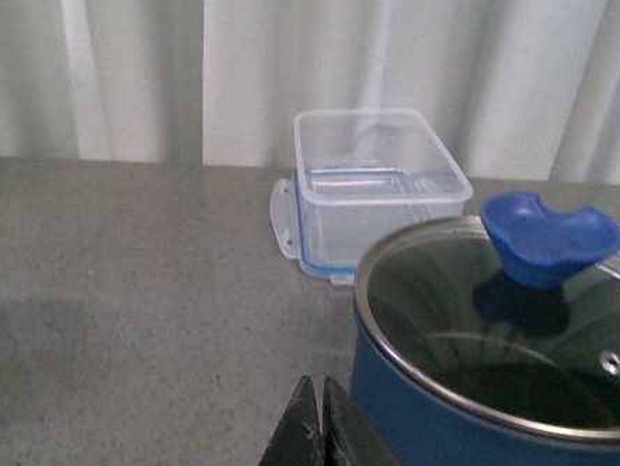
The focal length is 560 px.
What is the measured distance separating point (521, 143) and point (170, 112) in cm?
39.3

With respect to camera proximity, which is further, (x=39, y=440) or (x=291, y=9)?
(x=291, y=9)

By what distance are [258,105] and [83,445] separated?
0.422 m

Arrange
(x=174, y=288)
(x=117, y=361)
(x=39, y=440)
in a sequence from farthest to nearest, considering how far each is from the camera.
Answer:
(x=174, y=288), (x=117, y=361), (x=39, y=440)

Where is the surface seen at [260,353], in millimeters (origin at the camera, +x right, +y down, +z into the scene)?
(-35, 83, 380)

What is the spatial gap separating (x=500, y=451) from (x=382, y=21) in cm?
46.0

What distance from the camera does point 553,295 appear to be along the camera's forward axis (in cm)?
28.3

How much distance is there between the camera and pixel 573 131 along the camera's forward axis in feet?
2.153

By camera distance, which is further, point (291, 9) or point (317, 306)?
point (291, 9)

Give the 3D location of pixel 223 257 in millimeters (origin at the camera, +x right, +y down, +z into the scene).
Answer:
(-76, 22, 485)

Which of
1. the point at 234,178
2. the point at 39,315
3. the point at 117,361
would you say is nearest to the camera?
the point at 117,361

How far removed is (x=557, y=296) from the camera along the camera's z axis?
285 millimetres

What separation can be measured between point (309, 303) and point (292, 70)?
11.55 inches

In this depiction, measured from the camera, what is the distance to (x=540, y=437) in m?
0.221

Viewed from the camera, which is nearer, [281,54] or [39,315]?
[39,315]

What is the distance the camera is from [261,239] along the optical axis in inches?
20.33

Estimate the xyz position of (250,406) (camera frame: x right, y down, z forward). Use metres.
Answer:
(-0.037, 0.107, 0.336)

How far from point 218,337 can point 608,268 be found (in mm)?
245

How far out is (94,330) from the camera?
15.28 inches

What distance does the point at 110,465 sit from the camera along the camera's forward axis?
290mm

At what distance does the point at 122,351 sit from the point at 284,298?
131 millimetres

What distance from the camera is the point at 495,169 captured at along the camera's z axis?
658 mm

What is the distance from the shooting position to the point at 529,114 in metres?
0.620
